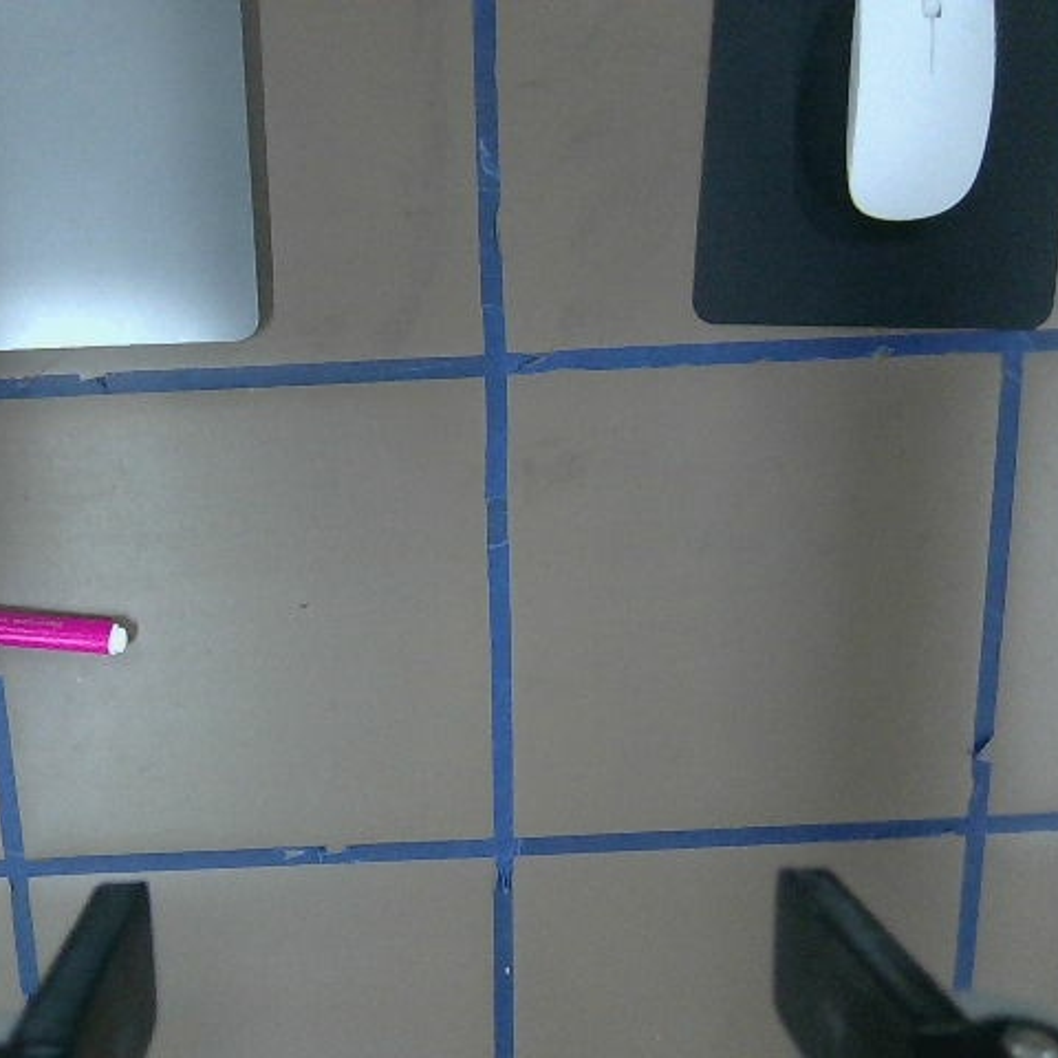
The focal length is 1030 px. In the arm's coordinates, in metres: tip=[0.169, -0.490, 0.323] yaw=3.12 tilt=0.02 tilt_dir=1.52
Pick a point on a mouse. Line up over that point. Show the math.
Mouse: pixel (922, 54)
Spot straight below the gripper: (408, 562)
Error right in the image: about 0.214 m
Error up in the image: about 0.214 m
Image right, in the arm's axes = (cos(yaw), sin(yaw)) = (cos(3.12), sin(3.12)) = (-1.000, 0.022)
Image up, in the arm's axes = (-sin(yaw), cos(yaw)) = (-0.022, -1.000)
Move = error right * image right + error up * image up = 0.214 * (-1.000, 0.022) + 0.214 * (-0.022, -1.000) = (-0.219, -0.209) m
Goal = tip + move = (0.169, -0.490) + (-0.219, -0.209) = (-0.050, -0.699) m
Length of the move = sqrt((-0.219)^2 + (-0.209)^2) = 0.303 m
Lined up before the move (within 0.02 m)? 0.303 >= 0.02, so no
